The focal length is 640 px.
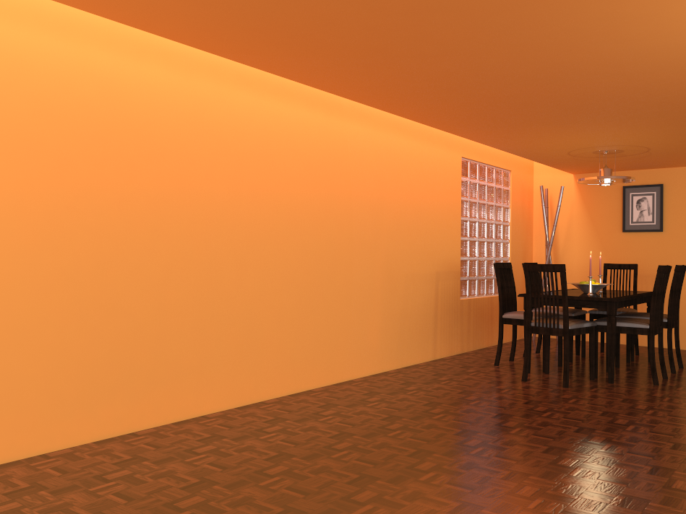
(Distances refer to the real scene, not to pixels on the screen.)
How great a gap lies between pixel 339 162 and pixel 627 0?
227 centimetres

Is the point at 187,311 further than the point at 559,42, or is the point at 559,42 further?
the point at 187,311

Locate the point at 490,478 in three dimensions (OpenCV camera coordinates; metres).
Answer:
(0.56, 0.84, 2.44)

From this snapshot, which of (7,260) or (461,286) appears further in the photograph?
(461,286)

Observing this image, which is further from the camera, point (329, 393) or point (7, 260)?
point (329, 393)

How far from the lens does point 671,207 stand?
20.0ft

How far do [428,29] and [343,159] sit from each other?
181 cm

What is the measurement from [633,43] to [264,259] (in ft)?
7.00

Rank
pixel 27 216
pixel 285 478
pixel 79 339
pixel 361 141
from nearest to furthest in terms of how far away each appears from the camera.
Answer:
pixel 285 478 < pixel 27 216 < pixel 79 339 < pixel 361 141

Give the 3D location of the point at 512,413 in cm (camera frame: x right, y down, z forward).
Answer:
(91, 84, 346)

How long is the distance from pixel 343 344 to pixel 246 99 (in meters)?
1.71

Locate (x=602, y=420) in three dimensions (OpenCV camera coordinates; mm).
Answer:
(1341, 846, 3331)

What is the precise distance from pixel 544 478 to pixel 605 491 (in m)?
0.22

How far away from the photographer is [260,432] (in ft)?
9.92

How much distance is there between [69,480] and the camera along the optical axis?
92.4 inches

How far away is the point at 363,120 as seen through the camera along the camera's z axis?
4414mm

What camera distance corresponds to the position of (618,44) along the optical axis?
2.62 meters

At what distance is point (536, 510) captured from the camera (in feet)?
6.98

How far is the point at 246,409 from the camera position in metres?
3.46

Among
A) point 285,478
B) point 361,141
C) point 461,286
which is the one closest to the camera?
point 285,478

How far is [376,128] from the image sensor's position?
4.54 meters

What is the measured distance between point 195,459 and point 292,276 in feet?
4.79

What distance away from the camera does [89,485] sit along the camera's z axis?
2297 millimetres
